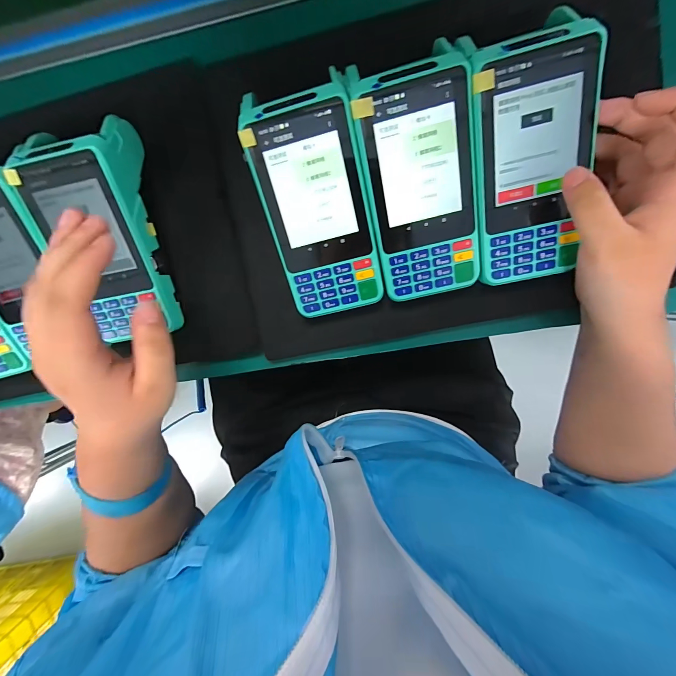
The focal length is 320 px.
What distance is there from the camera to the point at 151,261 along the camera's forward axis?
9.98 inches

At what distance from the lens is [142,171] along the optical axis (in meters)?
0.268

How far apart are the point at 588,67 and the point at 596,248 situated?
0.349 ft

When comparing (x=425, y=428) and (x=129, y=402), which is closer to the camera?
(x=129, y=402)

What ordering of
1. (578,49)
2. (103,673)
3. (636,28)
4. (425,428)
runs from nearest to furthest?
1. (103,673)
2. (578,49)
3. (636,28)
4. (425,428)

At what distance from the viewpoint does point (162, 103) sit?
26.8 cm

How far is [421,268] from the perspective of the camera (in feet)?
0.795

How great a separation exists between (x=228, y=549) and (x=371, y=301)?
19.5cm

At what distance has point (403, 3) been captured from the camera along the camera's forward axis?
0.844 feet

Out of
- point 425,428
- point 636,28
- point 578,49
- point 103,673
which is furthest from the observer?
point 425,428

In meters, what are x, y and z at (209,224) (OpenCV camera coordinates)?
(-0.109, -0.096, 0.268)

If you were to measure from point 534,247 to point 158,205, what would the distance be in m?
0.305

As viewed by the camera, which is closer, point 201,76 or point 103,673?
point 103,673

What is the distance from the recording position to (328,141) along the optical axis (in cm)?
21.0

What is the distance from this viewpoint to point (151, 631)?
0.564 feet

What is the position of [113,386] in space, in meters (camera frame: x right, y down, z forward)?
(-0.126, 0.027, 0.177)

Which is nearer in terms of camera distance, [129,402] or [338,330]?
[129,402]

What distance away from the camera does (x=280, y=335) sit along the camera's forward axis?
0.301 m

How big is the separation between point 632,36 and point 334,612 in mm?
427

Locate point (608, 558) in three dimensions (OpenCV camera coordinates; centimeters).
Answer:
(14.3, 11.6, 16.6)

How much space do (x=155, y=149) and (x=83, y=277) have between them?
0.576 ft

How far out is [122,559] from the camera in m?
0.261
